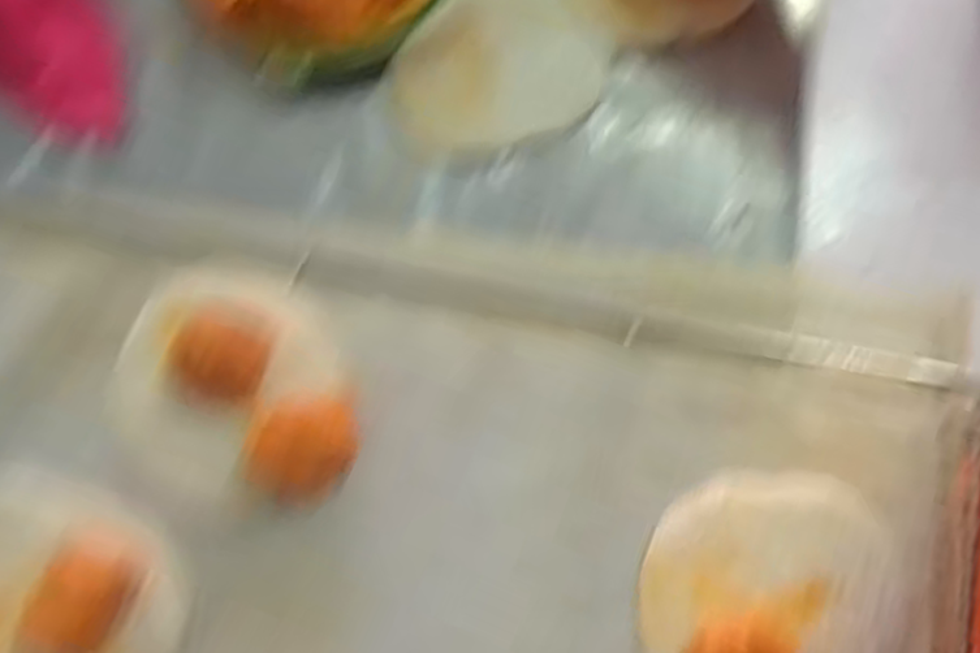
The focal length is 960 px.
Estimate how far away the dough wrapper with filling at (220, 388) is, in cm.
38.7
